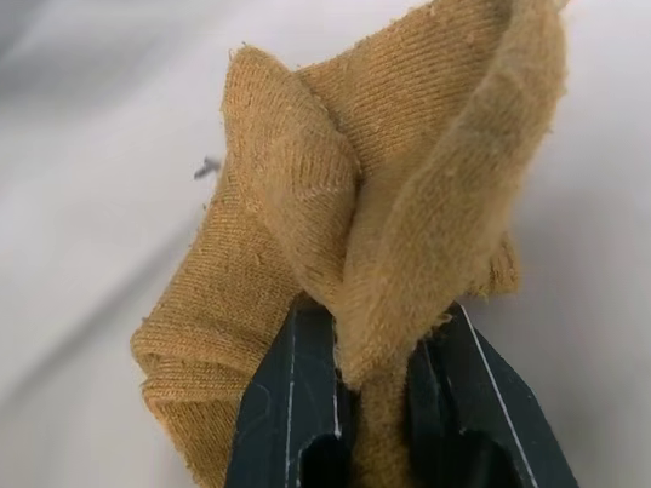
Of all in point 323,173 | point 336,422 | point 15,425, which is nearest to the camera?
point 336,422

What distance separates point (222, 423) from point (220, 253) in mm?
33

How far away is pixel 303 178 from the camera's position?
80 millimetres

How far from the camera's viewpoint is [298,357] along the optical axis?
0.065 metres

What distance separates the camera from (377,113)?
0.083m

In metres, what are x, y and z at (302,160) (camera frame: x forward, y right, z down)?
(0.081, -0.004, -0.014)

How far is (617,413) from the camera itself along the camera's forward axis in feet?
0.281

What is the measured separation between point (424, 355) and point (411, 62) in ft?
0.154

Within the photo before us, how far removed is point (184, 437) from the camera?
0.289ft

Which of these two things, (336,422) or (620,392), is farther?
(620,392)

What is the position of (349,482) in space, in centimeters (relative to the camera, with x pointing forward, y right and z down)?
(6.1, 0.3, 3.1)

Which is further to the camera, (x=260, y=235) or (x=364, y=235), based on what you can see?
(x=260, y=235)

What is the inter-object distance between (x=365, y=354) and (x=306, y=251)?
0.071ft

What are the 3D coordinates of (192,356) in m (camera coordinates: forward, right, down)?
(0.091, -0.026, 0.022)

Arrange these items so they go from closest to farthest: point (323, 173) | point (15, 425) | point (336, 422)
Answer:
point (336, 422) → point (323, 173) → point (15, 425)

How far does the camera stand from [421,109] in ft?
0.254

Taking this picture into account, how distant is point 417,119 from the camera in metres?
0.078

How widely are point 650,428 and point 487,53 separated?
2.78 inches

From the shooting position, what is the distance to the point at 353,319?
0.207 feet

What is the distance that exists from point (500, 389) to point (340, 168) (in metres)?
0.042

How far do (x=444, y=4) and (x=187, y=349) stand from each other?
7.5 centimetres

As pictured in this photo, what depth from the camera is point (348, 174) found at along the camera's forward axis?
80 millimetres
